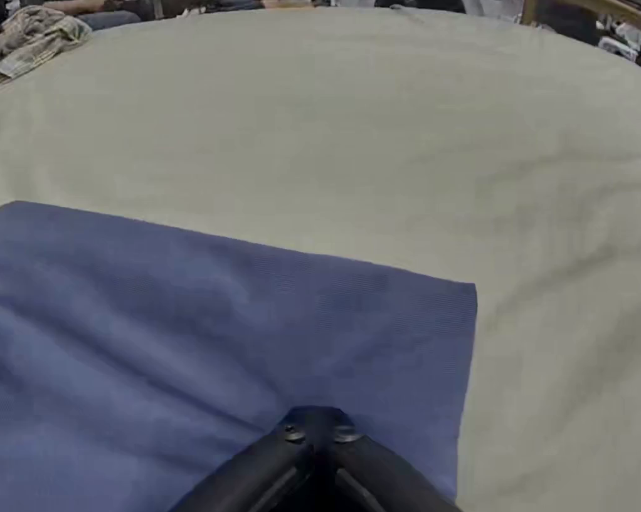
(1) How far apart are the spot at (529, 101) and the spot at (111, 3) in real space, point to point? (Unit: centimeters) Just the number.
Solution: 172.8
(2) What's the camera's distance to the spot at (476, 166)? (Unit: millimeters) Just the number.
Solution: 216
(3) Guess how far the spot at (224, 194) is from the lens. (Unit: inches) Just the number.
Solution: 7.8
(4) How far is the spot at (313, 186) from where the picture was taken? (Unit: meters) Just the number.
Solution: 0.201
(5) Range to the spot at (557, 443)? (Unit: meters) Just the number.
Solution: 0.107
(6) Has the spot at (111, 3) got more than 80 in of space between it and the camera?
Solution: No.
